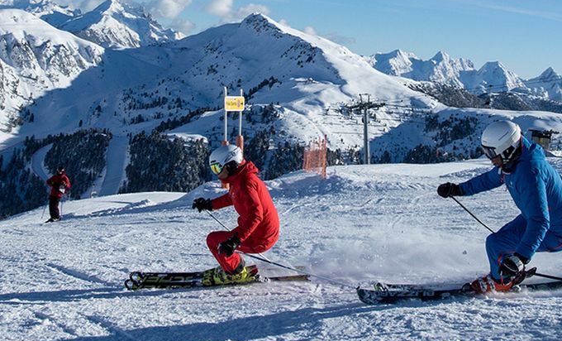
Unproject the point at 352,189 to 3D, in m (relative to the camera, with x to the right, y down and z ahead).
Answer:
(2.41, 0.62, 21.59)

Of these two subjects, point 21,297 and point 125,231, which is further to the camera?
point 125,231

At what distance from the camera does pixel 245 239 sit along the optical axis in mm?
7618

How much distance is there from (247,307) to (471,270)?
2.92m

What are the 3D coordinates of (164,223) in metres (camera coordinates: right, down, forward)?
(-2.90, 1.32, 15.54)

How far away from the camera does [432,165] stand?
32.6 metres

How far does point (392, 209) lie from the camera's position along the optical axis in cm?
1621

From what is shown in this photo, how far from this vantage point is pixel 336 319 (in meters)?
6.18

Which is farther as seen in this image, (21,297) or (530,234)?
(21,297)

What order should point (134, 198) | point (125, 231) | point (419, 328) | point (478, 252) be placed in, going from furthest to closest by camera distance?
point (134, 198), point (125, 231), point (478, 252), point (419, 328)

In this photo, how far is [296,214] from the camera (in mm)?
16561

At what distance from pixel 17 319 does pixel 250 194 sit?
9.53 ft

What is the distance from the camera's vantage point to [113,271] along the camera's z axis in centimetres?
900

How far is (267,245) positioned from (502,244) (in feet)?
8.99

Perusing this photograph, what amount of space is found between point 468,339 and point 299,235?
22.5ft

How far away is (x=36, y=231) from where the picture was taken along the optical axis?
15249mm

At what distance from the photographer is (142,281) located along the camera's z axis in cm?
782

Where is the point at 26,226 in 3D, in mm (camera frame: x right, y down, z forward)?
(-7165, 1567, 17386)

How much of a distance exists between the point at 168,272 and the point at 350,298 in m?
2.76

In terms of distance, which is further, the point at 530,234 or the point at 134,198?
the point at 134,198

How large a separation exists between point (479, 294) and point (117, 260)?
18.4 ft

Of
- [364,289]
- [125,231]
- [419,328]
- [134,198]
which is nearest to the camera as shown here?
[419,328]

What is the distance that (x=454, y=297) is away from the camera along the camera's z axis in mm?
6671
